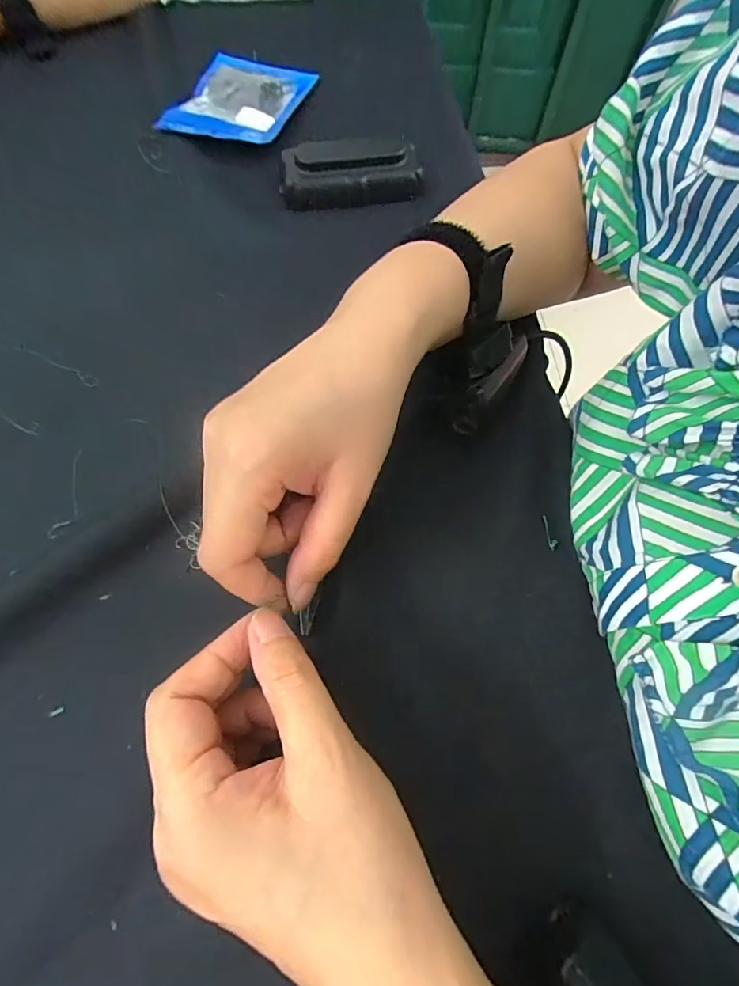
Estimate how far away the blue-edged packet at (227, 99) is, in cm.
41.8
